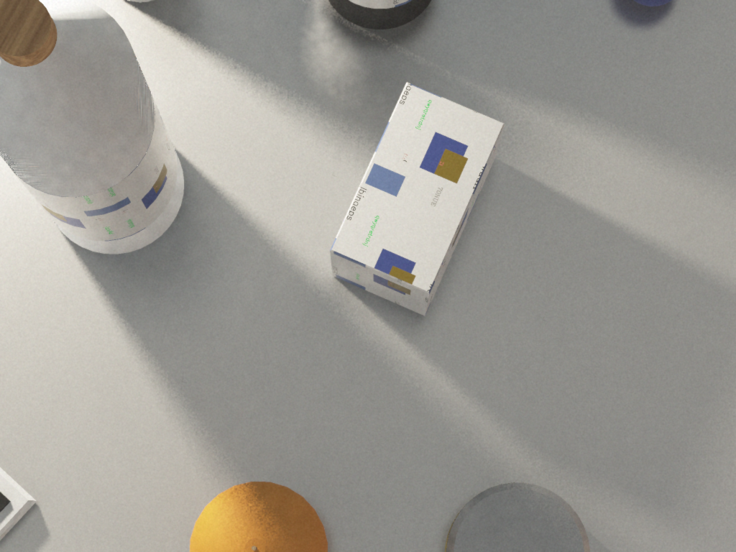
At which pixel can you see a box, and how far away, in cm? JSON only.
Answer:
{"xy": [415, 198], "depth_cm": 102.8}

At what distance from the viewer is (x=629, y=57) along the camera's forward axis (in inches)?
44.37

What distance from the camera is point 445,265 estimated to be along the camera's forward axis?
1.078 meters

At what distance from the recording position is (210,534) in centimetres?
100.4

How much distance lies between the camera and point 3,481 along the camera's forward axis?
106.2 cm

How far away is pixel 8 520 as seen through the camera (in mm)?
1058

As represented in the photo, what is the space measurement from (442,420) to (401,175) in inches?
6.28

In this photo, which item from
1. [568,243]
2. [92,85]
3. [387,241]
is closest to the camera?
[92,85]

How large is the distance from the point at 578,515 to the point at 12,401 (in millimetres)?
353

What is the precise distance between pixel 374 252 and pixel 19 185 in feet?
0.805

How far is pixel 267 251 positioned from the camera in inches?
43.43

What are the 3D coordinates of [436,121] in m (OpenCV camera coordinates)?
(0.041, -0.091, 1.036)

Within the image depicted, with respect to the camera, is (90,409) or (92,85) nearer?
(92,85)

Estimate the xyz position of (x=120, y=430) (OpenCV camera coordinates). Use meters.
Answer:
(-0.153, 0.095, 1.082)

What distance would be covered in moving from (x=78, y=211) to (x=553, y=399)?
315 millimetres

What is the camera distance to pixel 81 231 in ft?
3.414

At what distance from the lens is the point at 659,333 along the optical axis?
109.3 centimetres

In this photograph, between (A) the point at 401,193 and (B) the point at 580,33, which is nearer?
(A) the point at 401,193
